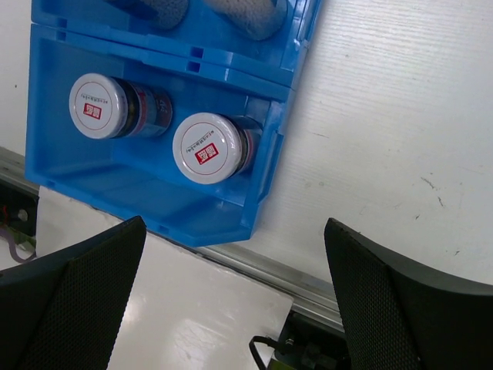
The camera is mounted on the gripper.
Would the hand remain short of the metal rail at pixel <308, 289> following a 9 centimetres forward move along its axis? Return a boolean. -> false
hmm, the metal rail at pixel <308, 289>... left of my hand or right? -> The answer is right.
